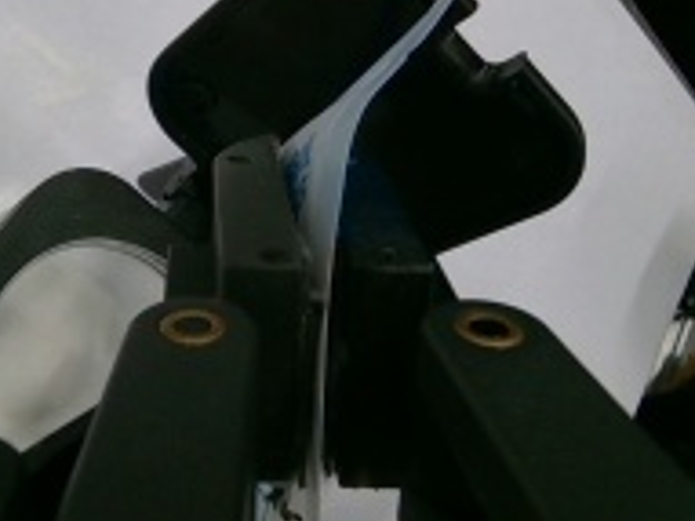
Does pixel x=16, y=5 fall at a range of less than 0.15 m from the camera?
No.

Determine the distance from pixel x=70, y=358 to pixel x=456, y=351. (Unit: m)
0.198 m.

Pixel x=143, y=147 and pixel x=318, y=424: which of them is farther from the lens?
Pixel x=143, y=147.

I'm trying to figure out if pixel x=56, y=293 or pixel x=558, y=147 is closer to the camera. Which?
Pixel x=558, y=147.

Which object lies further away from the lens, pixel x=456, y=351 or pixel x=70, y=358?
Pixel x=70, y=358.

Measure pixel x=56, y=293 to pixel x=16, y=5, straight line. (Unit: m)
0.098 m.

